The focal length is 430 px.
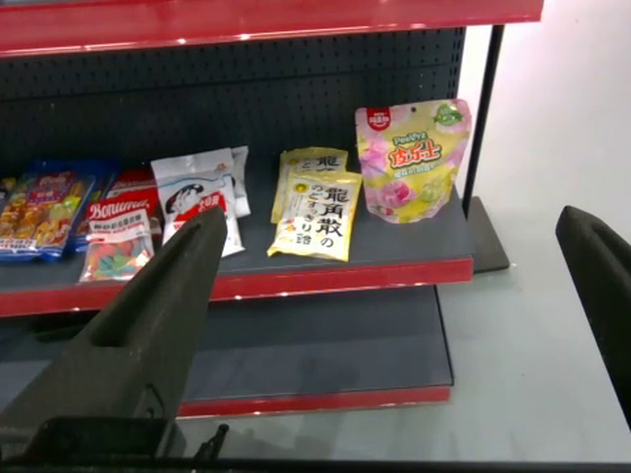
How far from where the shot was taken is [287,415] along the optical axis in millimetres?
1056

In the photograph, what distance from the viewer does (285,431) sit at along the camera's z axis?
1031mm

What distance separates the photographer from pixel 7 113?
0.846 meters

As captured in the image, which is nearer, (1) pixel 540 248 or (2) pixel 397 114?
(2) pixel 397 114

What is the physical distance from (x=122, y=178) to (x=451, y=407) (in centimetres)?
89.7

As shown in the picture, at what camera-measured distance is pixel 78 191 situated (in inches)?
33.18

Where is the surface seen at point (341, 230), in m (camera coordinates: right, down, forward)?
(0.046, -0.009, 0.716)

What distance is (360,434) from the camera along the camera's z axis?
39.84 inches

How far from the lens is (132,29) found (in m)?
0.395

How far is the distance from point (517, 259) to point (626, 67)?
3.923 feet

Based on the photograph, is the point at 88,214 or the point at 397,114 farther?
the point at 88,214

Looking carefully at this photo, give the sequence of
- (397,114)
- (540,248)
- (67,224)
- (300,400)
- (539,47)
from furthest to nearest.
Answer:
(539,47)
(540,248)
(300,400)
(67,224)
(397,114)

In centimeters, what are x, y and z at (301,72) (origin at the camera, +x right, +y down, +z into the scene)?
(-2.0, -29.0, 77.4)

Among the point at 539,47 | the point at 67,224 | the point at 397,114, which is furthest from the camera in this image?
the point at 539,47

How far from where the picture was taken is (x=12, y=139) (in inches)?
35.00

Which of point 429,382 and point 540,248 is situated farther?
point 540,248

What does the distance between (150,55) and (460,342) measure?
960 mm

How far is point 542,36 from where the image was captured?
1.902 metres

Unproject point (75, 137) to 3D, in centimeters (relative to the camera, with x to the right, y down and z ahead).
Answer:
(-45.4, -19.0, 88.0)

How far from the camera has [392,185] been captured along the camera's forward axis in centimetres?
68.3

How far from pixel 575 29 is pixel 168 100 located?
1.982 meters

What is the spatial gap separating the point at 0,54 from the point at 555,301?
1.272 m

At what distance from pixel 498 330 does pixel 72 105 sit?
3.611ft
